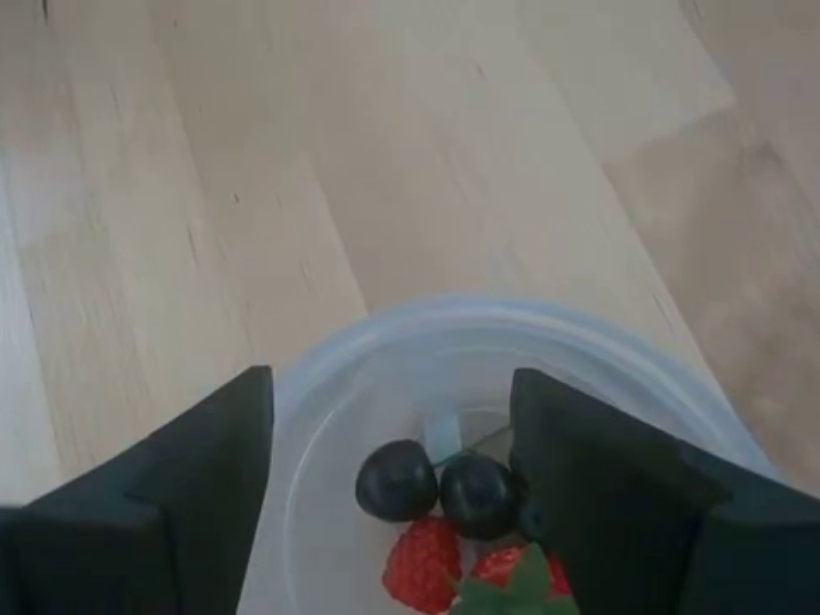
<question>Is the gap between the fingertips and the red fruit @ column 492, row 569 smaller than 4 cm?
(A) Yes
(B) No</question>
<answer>(B) No</answer>
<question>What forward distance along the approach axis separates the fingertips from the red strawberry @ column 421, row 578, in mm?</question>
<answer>24 mm</answer>
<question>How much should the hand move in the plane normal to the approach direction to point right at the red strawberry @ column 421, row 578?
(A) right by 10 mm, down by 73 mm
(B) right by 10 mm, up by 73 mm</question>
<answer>(A) right by 10 mm, down by 73 mm</answer>
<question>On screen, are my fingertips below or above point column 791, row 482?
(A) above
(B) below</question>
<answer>(A) above</answer>
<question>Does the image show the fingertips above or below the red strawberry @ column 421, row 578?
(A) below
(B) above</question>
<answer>(B) above</answer>
